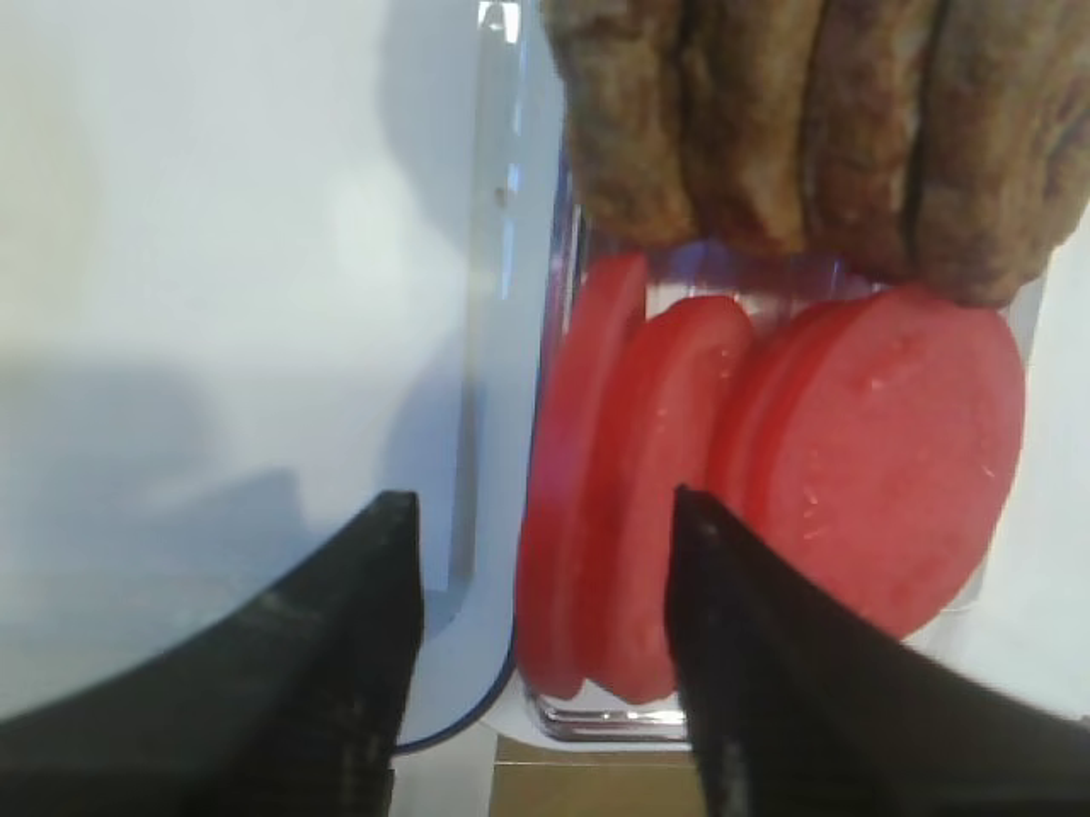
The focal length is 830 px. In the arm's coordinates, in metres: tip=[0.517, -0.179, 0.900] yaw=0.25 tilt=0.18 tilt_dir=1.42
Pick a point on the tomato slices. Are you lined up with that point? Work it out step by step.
Tomato slices: pixel (801, 492)
Spot straight below the gripper: (542, 533)
Gap right in the image ≈ 0.053 m
Gap up in the image ≈ -0.006 m (measured parallel to the ground, though from here the point appears above the landing spot)
Image right, in the arm's axes = (cos(yaw), sin(yaw)) = (cos(0.25), sin(0.25)) = (0.969, 0.247)
Image up, in the arm's axes = (-sin(yaw), cos(yaw)) = (-0.247, 0.969)
Move = gap right * image right + gap up * image up = 0.053 * (0.969, 0.247) + (-0.006) * (-0.247, 0.969) = (0.053, 0.007) m
Target = tip + move = (0.517, -0.179) + (0.053, 0.007) = (0.570, -0.172) m
Length of the move = sqrt(0.053^2 + 0.007^2) = 0.053 m
Lined up (within 0.02 m)? 0.053 >= 0.02, so no
